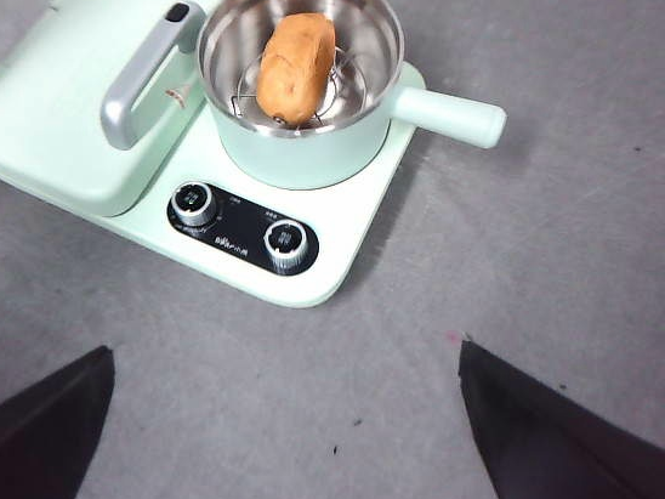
> How far should the fingers shift up or down, in the wrist frame, to be in line with the open steamer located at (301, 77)?
1) 0.03 metres up
2) 0.03 metres down
1)
> How far ahead, along the approach direction, is the open steamer from the gripper fingers?
1) 0.53 metres
2) 0.11 metres
3) 0.32 metres
4) 0.19 metres
3)
> Looking at the image, is the open steamer situated on the gripper's left or right?
1) left
2) right
2)
